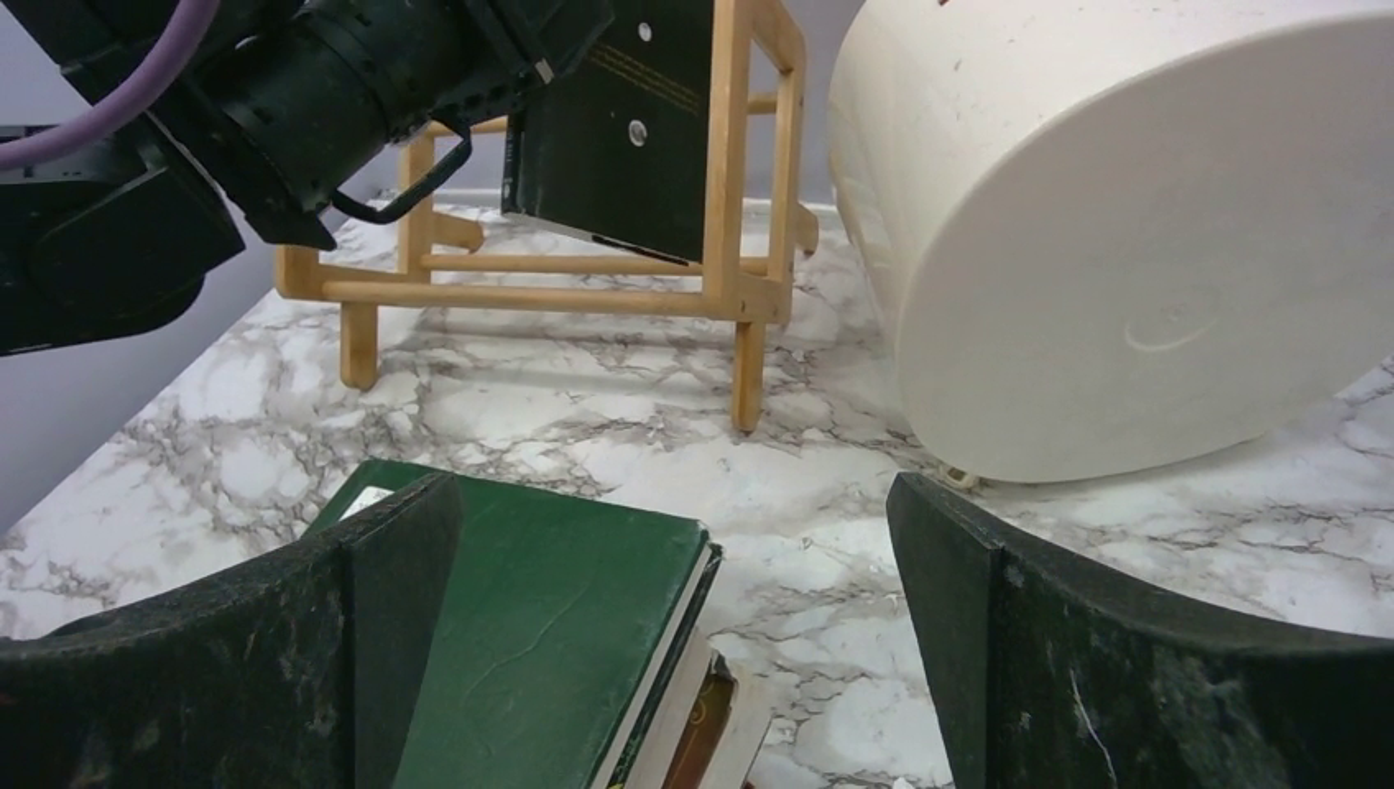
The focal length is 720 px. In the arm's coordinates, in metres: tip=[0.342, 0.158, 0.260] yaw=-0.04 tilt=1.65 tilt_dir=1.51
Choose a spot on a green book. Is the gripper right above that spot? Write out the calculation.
Green book: at (582, 574)
Where the gripper would land: (772, 722)
Error right in the picture ≈ -0.038 m
Error up in the picture ≈ 0.013 m
Picture right, in the arm's axes = (cos(yaw), sin(yaw)) = (cos(-0.04), sin(-0.04)) = (0.999, -0.040)
Picture up, in the arm's axes = (-sin(yaw), cos(yaw)) = (0.040, 0.999)
Move = error right × picture right + error up × picture up = -0.038 × (0.999, -0.040) + 0.013 × (0.040, 0.999) = (-0.037, 0.015) m
Target = tip + move = (0.342, 0.158) + (-0.037, 0.015) = (0.305, 0.173) m
Length of the move = √((-0.037)² + 0.015²) = 0.040 m
Lined up (within 0.02 m)? 0.040 ≥ 0.02, so no
